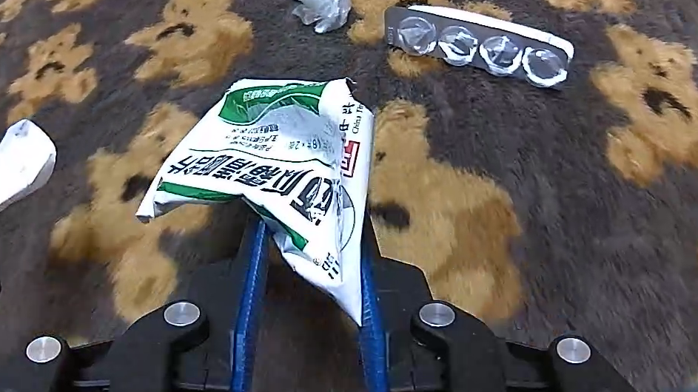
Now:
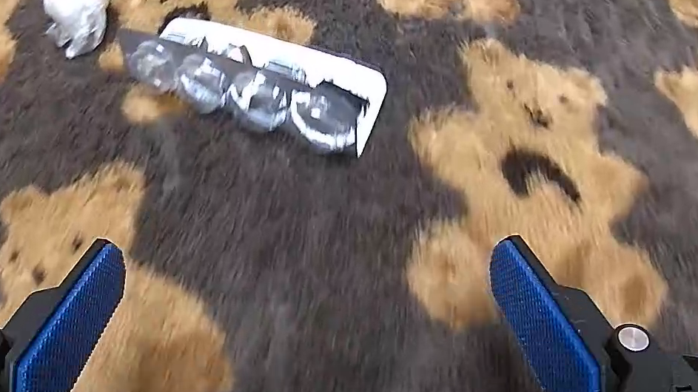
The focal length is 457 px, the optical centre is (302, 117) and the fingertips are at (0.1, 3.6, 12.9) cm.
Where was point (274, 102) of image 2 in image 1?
[513, 56]
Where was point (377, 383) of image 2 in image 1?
[607, 218]
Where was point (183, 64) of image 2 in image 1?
[442, 33]
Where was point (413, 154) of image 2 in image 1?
[596, 89]
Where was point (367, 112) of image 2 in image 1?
[566, 65]
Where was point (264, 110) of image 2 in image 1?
[505, 62]
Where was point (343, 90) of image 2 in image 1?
[556, 48]
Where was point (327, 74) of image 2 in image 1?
[543, 39]
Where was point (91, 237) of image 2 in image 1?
[393, 149]
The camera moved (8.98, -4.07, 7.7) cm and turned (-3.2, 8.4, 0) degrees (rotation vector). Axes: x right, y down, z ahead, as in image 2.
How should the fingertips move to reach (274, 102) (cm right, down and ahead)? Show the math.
In image 1: (513, 56)
Lens distortion: too large to triangulate
Estimated depth ≈ 16.3 cm
Right of the camera = (x − centre x) × depth ÷ focal length = (274 − 302) × 16.3 ÷ 457 = -1.0 cm
Down from the camera = (y − centre y) × depth ÷ focal length = (102 − 117) × 16.3 ÷ 457 = -0.5 cm
From the fingertips = (right, down, depth) − fingertips = (-1.0, -0.5, 16.3) − (0.1, 3.6, 12.9) = (-1.1, -4.1, 3.4) cm
Between the fingers? no
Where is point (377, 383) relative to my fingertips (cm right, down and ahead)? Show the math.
In image 1: (607, 218)
Lens distortion: large, but it has little effect on this depth
Without the rotation = (607, 218) rotated by (3.2, -8.4, 0) degrees = (516, 185)
Parallax in y = 185 − 383 = -198 px
Pixels from centre = 185 − 117 = 68 px
Depth = (focal length × move down − pixels from centre × move ahead) ÷ parallax = (457 × (-4.07) − 68 × 7.7) ÷ (-198) = (-1859.99 − 523.6) ÷ (-198) = -2383.59 ÷ (-198) = 12.0 cm
Right of the camera ≈ 2.3 cm
Down from the camera ≈ 8.0 cm
From the fingertips = (right, down, depth) − fingertips = (2.3, 8.0, 12.0) − (0.1, 3.6, 12.9) = (2.2, 4.4, -0.9) cm
Between the fingers? no
